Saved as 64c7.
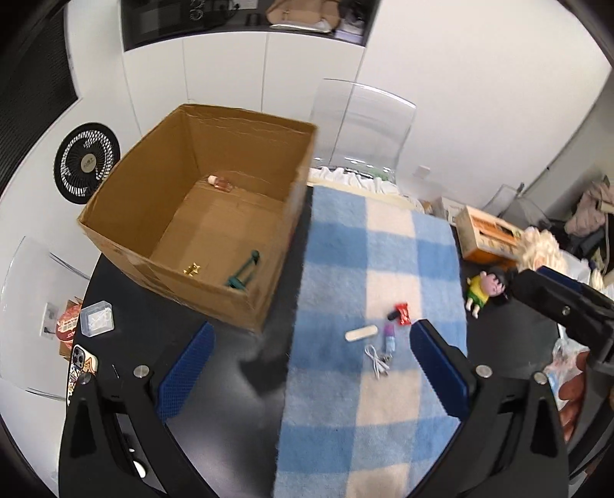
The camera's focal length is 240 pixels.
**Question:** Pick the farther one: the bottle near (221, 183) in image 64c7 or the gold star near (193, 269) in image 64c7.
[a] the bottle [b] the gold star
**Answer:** a

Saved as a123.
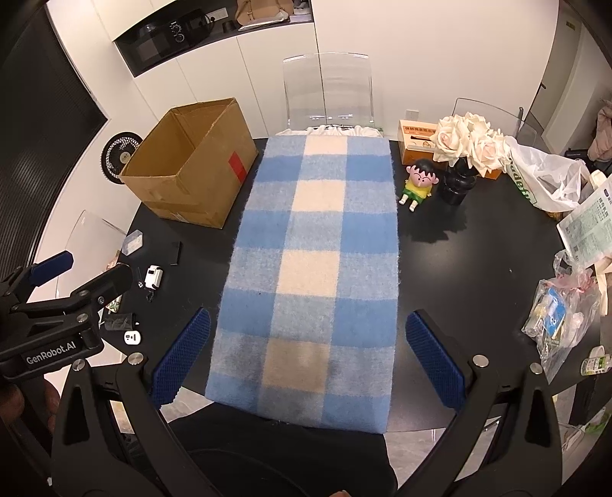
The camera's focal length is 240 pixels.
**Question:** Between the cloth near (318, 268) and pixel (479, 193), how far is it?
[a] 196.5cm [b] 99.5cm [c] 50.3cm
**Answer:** c

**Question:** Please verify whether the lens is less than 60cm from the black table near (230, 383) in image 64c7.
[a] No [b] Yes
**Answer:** b

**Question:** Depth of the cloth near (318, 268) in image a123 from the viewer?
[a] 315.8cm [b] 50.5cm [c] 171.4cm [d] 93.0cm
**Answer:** b

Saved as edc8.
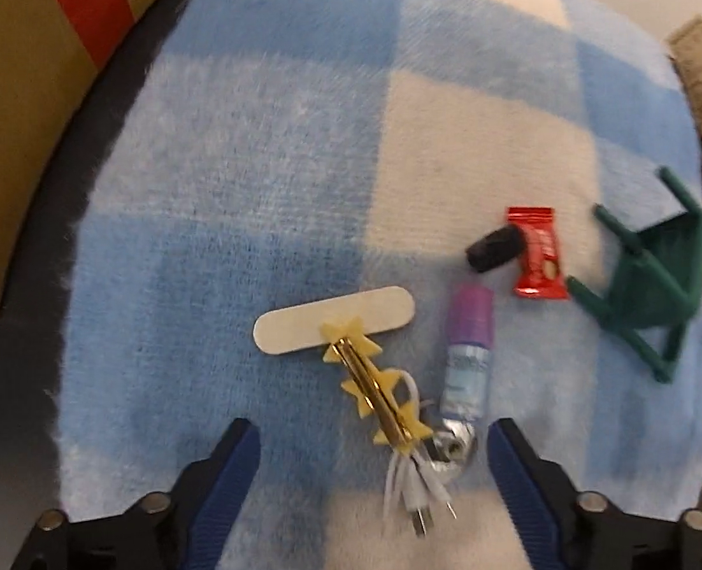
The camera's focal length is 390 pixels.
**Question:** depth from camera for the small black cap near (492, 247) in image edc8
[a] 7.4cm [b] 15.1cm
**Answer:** b

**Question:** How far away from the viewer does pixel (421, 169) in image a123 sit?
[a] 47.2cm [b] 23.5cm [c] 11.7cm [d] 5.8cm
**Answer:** a

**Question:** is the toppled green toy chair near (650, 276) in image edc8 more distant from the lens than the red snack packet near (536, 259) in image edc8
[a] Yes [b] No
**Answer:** b

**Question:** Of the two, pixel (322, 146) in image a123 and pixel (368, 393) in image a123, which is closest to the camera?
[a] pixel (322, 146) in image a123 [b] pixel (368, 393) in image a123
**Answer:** b

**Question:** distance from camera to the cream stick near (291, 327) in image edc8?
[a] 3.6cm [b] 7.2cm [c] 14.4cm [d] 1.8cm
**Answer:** c

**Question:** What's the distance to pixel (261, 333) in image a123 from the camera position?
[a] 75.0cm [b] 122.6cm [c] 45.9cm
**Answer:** c

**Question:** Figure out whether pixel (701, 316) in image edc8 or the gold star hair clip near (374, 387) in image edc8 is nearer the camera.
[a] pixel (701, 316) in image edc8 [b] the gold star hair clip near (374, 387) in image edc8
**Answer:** b

